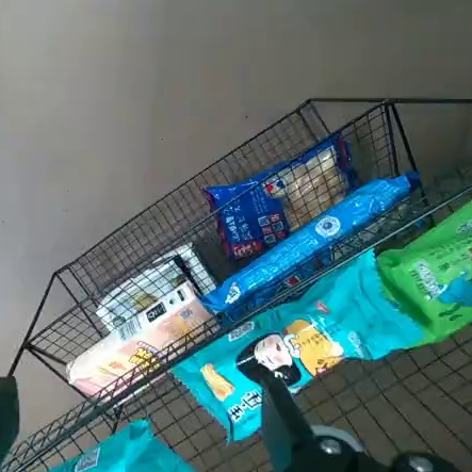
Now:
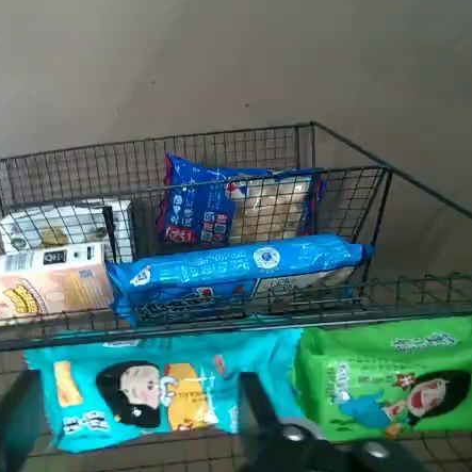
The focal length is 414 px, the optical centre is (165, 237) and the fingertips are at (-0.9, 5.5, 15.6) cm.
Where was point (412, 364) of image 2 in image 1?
out of view
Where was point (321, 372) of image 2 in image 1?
[406, 278]
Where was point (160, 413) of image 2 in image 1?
[297, 366]
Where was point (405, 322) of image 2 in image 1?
[459, 210]
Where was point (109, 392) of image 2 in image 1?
[251, 369]
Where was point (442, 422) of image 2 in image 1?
out of view
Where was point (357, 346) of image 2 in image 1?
[427, 246]
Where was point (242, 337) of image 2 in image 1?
[329, 280]
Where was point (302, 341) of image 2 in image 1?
[378, 262]
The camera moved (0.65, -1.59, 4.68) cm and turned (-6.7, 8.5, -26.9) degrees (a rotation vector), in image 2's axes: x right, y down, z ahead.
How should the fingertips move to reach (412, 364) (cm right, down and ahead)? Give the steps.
Same point in image 1: out of view, so can't triangulate
Depth ≈ 16.7 cm
Right of the camera ≈ 10.1 cm
Down from the camera ≈ 5.2 cm
From the fingertips = (right, down, depth) − fingertips = (10.1, 5.2, 16.7) − (-0.9, 5.5, 15.6) = (11.0, -0.3, 1.1) cm
Is that point where the fingertips would close? no
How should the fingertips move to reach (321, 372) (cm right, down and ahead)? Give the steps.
Same point in image 1: (406, 278)
Lens distortion: small
Without the rotation = (406, 278) rotated by (6.7, -8.5, 26.9) degrees = (299, 312)
Parallax in y = 312 − 372 = -60 px
Pixels from centre = 312 − 237 = 75 px
Depth = (focal length × move down − pixels from centre × move ahead) / parallax = (414 × (-1.59) − 75 × 4.68) / (-60) = (-658.26 − 351) / (-60) = -1009.26 / (-60) = 16.8 cm
Right of the camera = (x − centre x) × depth / focal length = (321 − 165) × 16.8 / 414 = 6.3 cm
Down from the camera = (y − centre y) × depth / focal length = (372 − 237) × 16.8 / 414 = 5.5 cm
From the fingertips = (right, down, depth) − fingertips = (6.3, 5.5, 16.8) − (-0.9, 5.5, 15.6) = (7.2, 0.0, 1.2) cm
Is that point where the fingertips would close? no
